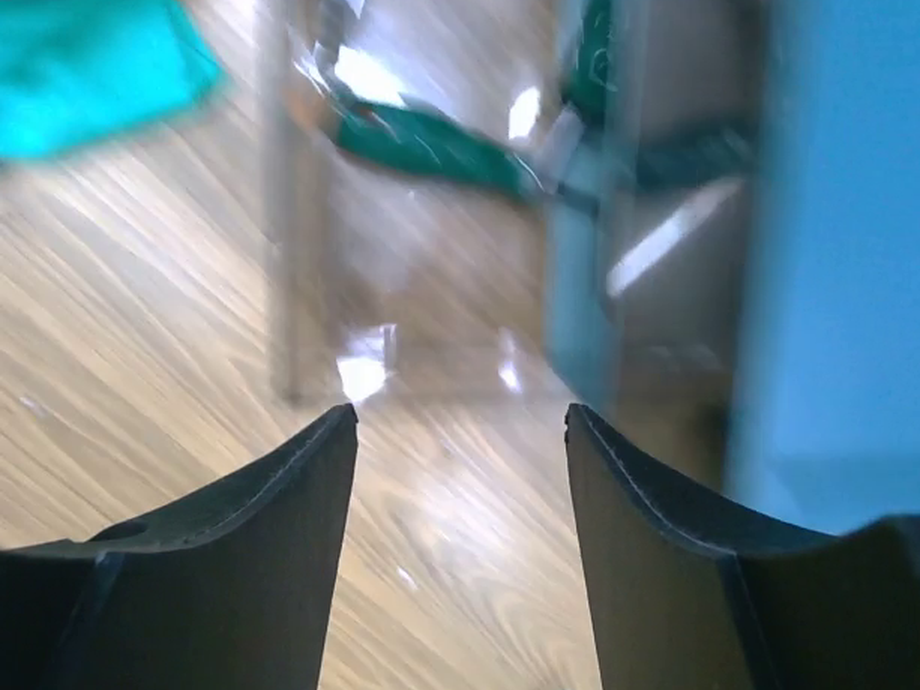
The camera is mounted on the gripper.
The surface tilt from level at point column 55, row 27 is 67°.
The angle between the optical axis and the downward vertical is 13°.
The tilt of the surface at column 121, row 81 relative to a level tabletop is 10°.
